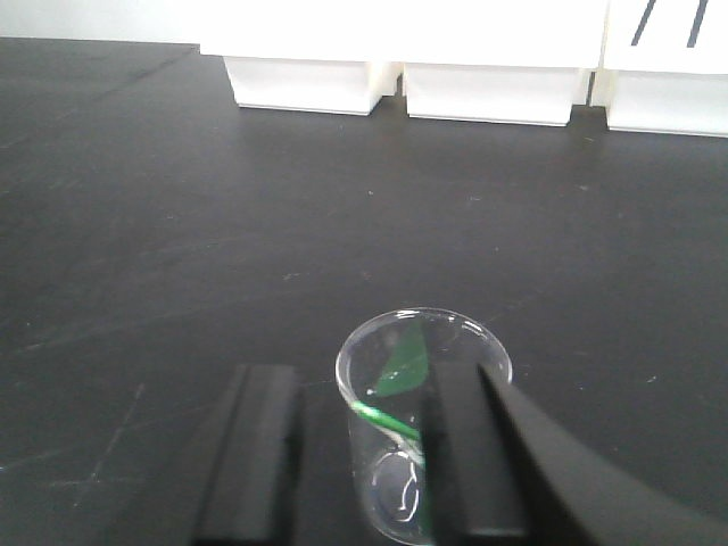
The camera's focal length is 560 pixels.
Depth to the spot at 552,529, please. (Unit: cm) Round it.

7 centimetres from the camera.

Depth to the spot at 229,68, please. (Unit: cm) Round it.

51 centimetres from the camera.

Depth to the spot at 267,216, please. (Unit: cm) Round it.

36 centimetres from the camera.

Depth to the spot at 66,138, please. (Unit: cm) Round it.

49 centimetres from the camera.

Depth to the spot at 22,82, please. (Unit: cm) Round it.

64 centimetres from the camera.

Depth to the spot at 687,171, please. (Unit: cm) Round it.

39 centimetres from the camera.

